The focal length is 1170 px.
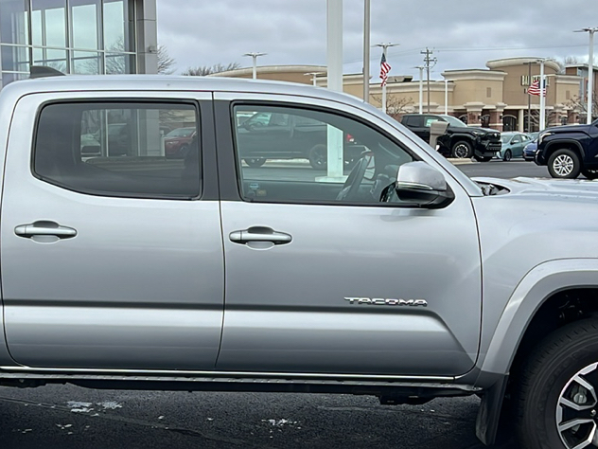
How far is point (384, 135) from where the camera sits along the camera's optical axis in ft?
18.1

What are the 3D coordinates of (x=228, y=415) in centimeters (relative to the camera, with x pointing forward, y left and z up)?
(675, 41, -111)

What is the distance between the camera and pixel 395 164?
5482mm

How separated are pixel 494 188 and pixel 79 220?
2.07m

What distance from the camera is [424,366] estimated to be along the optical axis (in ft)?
17.6

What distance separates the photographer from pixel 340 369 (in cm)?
534

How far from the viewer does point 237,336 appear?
5265mm

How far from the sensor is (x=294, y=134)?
5528 mm

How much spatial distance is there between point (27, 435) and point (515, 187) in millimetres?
2886

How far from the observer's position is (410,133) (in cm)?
574

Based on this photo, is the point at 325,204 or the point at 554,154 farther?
the point at 554,154

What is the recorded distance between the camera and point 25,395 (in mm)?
7136

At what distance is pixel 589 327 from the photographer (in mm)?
5438

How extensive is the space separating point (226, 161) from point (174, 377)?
1.02 meters

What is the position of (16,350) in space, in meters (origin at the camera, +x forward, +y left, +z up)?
(5.26, 1.29, -0.58)

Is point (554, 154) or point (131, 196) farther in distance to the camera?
point (554, 154)

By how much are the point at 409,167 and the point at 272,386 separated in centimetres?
119

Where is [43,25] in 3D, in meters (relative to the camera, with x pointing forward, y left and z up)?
(40.25, 8.81, 6.88)

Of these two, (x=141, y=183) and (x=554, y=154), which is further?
(x=554, y=154)

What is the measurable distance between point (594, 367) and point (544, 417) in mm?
317

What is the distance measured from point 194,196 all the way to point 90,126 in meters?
0.61
